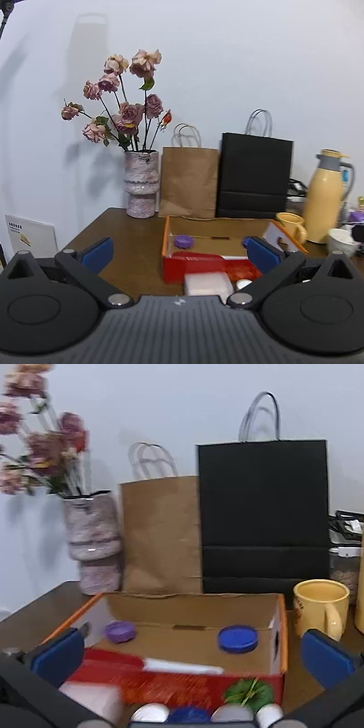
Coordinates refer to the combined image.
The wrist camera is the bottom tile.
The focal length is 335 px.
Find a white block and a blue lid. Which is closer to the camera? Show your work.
White block: pixel (92, 695), depth: about 36.4 cm
Blue lid: pixel (237, 638), depth: about 52.0 cm
Compare the depths: 36.4 < 52.0
Closer to the camera: white block
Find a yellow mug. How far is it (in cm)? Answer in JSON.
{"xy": [320, 605], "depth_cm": 48.5}
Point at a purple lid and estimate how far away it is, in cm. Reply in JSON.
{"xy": [120, 631], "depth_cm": 56.1}
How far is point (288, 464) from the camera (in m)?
0.57
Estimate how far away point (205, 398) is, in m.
0.68
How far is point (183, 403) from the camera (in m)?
0.70
